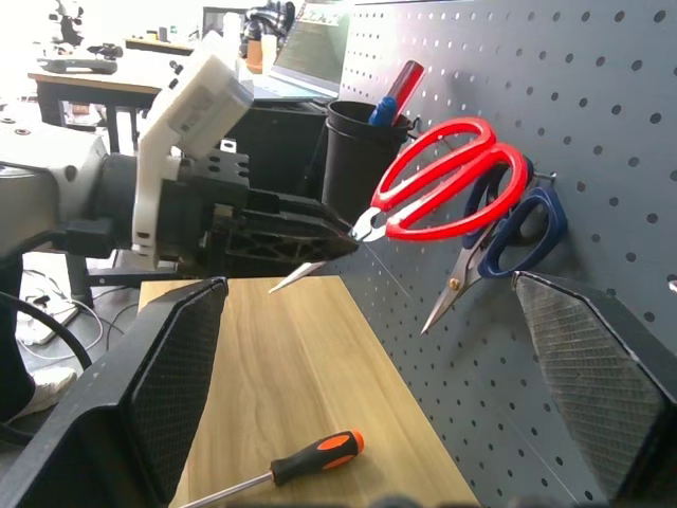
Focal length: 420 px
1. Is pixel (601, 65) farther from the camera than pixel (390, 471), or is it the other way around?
Pixel (390, 471).
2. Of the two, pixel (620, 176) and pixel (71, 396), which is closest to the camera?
Pixel (71, 396).
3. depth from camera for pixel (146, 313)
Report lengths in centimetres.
7.7 cm.
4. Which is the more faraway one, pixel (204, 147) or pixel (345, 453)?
Pixel (345, 453).
